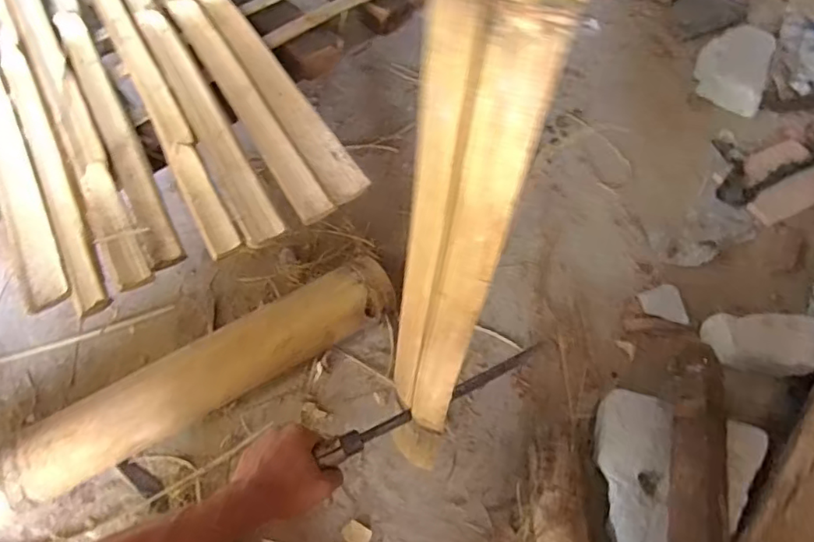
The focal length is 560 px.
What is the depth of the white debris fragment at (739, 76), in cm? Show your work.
Edges: (750, 24), (723, 110)
Real span ≈ 18.5 cm
Span in the image = √((750 − 723)² + (110 − 24)²) = 90 px
Distance from the camera = focal length × real span / span in the image = 560 × 18.5 / 90 = 115.1 cm
